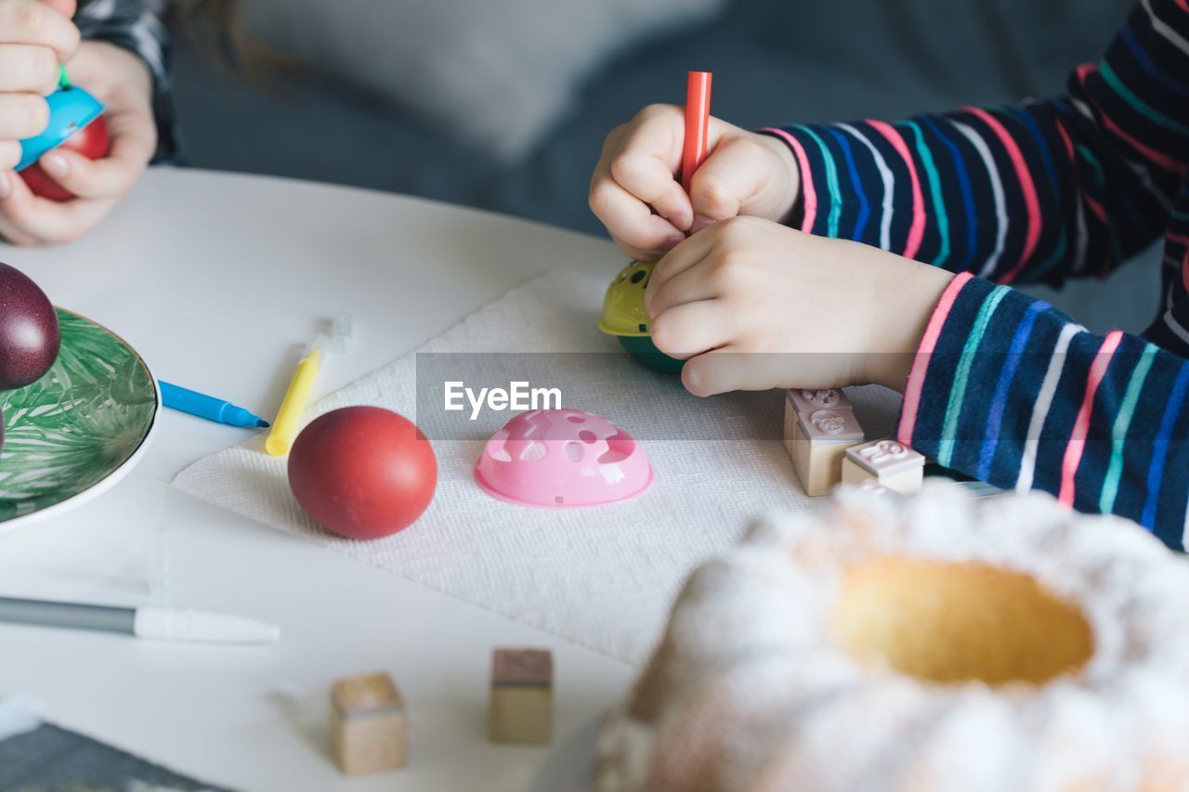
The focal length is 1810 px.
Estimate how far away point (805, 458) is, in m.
0.700
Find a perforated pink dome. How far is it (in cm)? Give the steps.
Position in the image: (563, 461)
Opposite edges: (479, 460), (650, 466)
Size in the image = √((650 − 479)² + (466 − 460)²) = 171 px
Physical size ≈ 6.6 cm
Distance = focal length × physical size ÷ size in the image = 1810 × 6.6 ÷ 171 = 69.9 cm
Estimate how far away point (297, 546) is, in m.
0.657
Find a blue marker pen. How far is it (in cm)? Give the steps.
Position in the image: (207, 407)
Opposite edges: (161, 392), (267, 424)
Size in the image = √((267 − 161)² + (424 − 392)²) = 111 px
Physical size ≈ 4.5 cm
Distance = focal length × physical size ÷ size in the image = 1810 × 4.5 ÷ 111 = 73.4 cm
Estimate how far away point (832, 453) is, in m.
0.696
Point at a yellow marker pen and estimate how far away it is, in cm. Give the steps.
Position in the image: (305, 388)
Opposite edges: (270, 453), (344, 314)
Size in the image = √((344 − 270)² + (453 − 314)²) = 157 px
Physical size ≈ 6.4 cm
Distance = focal length × physical size ÷ size in the image = 1810 × 6.4 ÷ 157 = 73.8 cm
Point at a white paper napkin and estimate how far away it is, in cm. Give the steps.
Position in the image: (555, 546)
Opposite edges: (174, 481), (887, 433)
Size in the image = √((887 − 174)² + (481 − 433)²) = 715 px
Physical size ≈ 27.2 cm
Distance = focal length × physical size ÷ size in the image = 1810 × 27.2 ÷ 715 = 68.9 cm
